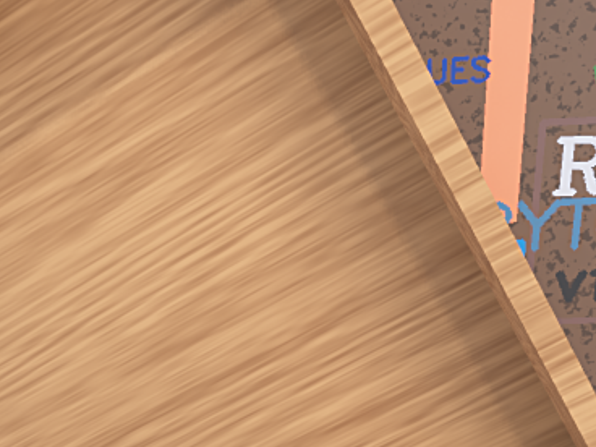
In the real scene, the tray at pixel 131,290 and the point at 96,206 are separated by 0.027 meters, point to point.
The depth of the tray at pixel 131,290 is 0.231 meters.
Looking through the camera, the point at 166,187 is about 0.222 meters away.
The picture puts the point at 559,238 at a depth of 0.238 meters.
